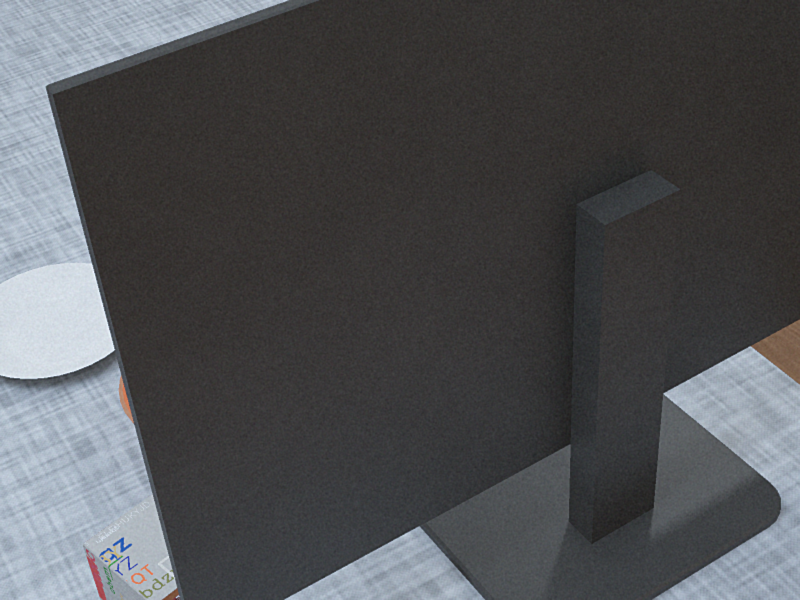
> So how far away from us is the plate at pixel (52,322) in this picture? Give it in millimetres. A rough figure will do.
1154
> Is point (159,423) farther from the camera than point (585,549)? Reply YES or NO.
NO
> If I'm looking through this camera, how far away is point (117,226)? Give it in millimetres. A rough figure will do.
607
